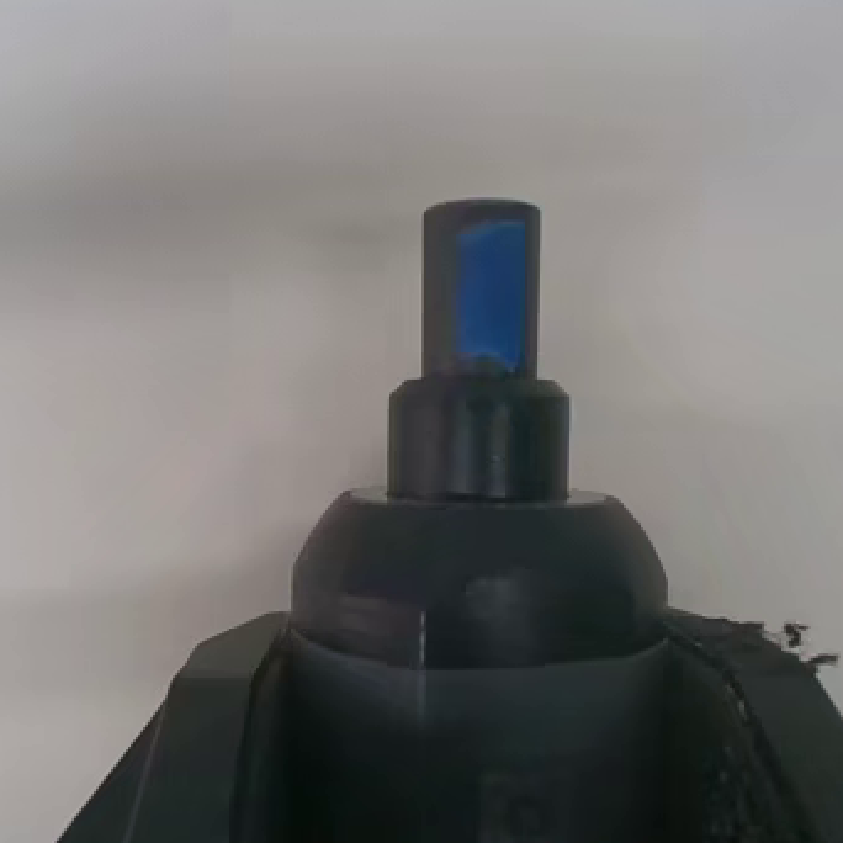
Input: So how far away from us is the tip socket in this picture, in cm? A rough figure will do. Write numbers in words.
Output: Eight centimetres
